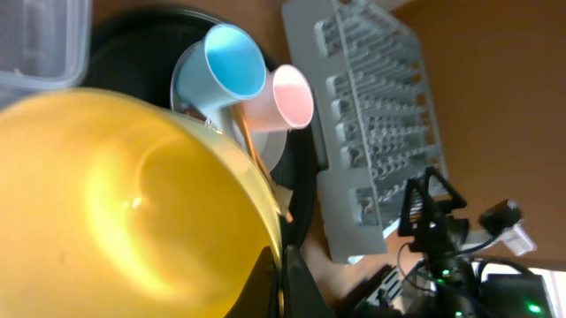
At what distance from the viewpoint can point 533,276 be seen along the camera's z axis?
0.354m

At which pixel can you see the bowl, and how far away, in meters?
(116, 203), 0.129 meters

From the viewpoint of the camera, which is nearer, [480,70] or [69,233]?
[69,233]

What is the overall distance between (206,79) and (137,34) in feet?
0.304

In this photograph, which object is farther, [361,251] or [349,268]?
[349,268]

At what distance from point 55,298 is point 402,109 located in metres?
0.745

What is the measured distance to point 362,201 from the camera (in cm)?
47.7

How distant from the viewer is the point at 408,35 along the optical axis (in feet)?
2.650

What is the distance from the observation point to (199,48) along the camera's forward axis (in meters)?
0.289

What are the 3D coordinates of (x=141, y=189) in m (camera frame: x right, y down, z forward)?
(-0.066, 0.014, 0.132)

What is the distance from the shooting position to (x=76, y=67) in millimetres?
174

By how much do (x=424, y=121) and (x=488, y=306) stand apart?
56.2 cm

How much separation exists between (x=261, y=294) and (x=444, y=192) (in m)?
0.499

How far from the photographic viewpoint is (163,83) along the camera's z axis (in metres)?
0.323

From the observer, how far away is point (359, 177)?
18.49 inches

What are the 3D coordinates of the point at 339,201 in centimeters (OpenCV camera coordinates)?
(9.5, 7.2, 49.3)

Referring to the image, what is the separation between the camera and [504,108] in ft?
2.506

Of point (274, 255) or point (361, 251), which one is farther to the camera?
point (361, 251)
